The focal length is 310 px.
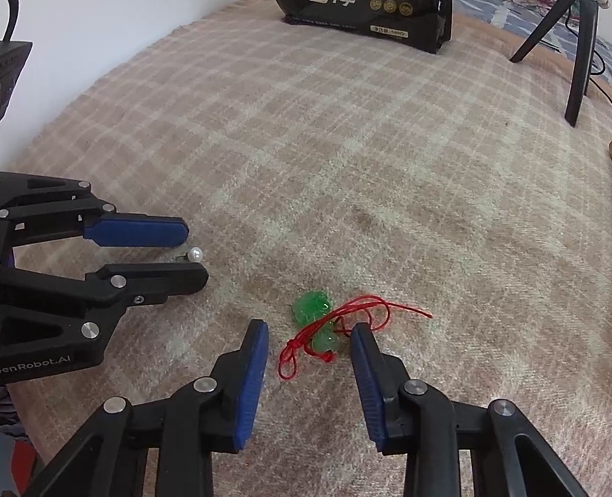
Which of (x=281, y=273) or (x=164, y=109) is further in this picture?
(x=164, y=109)

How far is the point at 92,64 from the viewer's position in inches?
12.76

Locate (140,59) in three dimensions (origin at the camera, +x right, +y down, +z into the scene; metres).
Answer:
(-0.252, -0.290, 0.349)

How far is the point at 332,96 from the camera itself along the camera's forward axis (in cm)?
22.4

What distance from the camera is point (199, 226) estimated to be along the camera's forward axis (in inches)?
6.72

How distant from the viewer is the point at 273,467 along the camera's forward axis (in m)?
0.102

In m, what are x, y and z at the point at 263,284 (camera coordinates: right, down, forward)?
(-0.021, 0.018, 0.147)

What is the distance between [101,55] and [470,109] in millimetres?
511

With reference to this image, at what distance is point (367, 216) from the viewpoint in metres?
0.160

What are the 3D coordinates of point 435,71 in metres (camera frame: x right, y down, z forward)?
(0.126, -0.172, 0.241)

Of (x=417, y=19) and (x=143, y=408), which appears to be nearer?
(x=143, y=408)

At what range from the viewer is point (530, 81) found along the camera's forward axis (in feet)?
0.778

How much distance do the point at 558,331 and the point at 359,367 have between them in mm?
113

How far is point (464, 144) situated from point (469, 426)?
18.2 centimetres

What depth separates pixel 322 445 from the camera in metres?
0.105

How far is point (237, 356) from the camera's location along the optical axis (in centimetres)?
9.6

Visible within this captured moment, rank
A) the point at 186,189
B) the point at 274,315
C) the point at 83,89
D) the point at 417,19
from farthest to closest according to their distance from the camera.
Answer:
the point at 83,89, the point at 417,19, the point at 186,189, the point at 274,315

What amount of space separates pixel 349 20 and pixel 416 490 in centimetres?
41.4

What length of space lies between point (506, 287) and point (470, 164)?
86 millimetres

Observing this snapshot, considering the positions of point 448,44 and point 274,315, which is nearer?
point 274,315

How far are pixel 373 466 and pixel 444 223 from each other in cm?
12.5

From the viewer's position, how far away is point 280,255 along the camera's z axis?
0.154 m

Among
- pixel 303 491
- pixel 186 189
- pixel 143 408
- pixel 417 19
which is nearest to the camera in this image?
pixel 143 408
